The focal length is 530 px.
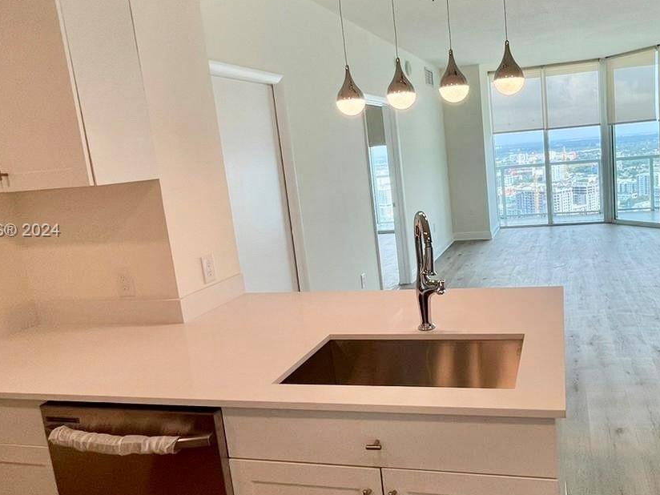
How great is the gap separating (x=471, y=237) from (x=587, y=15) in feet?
12.8

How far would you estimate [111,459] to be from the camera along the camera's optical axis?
1723 mm

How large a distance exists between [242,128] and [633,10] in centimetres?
405

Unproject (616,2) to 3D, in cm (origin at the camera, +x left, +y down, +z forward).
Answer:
(-260, -224, 431)

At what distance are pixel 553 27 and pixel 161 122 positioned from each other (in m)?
4.68

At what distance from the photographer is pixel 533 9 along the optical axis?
14.8ft

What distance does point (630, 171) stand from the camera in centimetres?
745

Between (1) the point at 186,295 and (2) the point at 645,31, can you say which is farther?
(2) the point at 645,31

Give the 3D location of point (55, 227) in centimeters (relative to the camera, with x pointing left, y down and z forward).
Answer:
(110, -9, 253)

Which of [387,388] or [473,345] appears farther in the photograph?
[473,345]

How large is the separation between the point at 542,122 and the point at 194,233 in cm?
724

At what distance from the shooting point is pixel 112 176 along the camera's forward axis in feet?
6.70

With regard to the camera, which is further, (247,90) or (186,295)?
(247,90)

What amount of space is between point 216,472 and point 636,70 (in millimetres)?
7872

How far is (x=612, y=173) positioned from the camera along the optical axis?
305 inches

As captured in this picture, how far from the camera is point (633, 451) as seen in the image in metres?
2.26

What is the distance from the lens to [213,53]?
9.61ft

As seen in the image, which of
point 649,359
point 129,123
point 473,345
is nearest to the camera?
point 473,345

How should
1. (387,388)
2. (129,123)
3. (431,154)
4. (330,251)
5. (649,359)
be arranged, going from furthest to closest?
(431,154) → (330,251) → (649,359) → (129,123) → (387,388)

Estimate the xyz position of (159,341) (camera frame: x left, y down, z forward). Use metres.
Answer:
(0.59, 0.34, 2.15)

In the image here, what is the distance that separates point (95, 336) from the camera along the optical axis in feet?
7.70

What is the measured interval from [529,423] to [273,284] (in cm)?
239

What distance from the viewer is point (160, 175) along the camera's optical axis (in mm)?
2261
